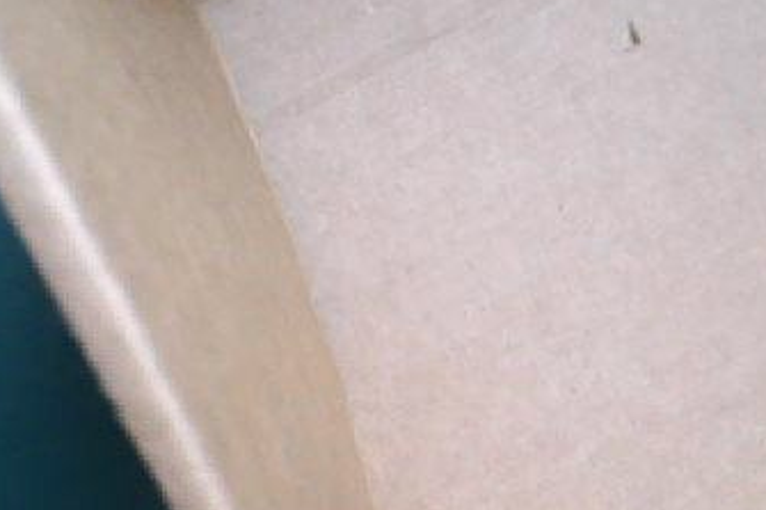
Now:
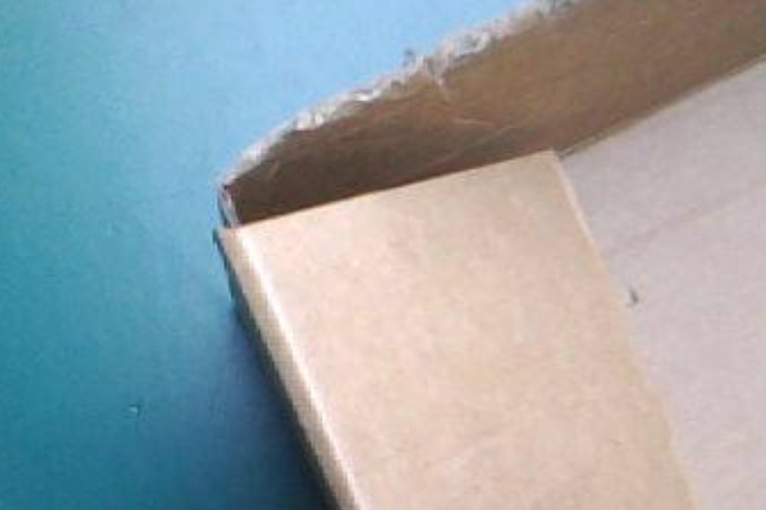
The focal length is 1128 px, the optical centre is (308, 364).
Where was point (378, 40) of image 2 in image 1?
out of view
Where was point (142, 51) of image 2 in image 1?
out of view
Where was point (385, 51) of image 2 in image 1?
out of view
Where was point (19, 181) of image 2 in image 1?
out of view
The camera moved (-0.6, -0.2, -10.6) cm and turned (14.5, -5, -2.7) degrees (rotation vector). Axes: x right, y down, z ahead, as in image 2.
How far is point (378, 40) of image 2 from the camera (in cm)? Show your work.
Same point in image 1: out of view, so can't triangulate
Depth ≈ 30.1 cm
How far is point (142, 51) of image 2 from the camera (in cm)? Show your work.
Same point in image 1: out of view, so can't triangulate
Depth ≈ 29.9 cm
